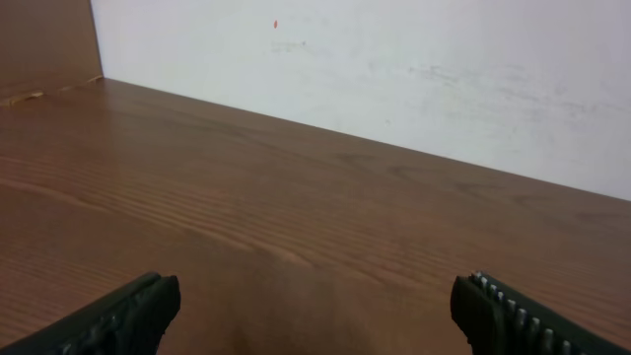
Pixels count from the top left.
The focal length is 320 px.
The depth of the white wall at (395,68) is 21.5 in.
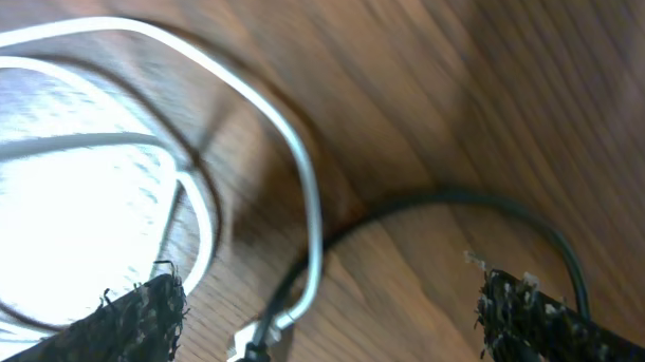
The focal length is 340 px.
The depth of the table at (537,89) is 4.8 in.
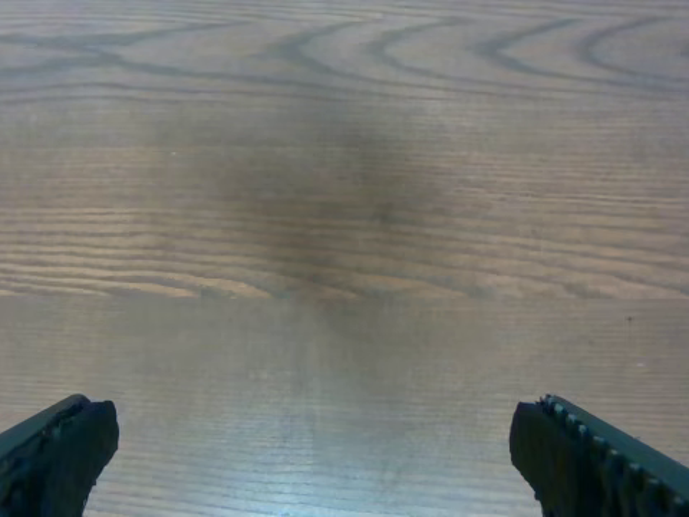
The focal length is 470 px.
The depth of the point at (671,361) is 14.8 in.
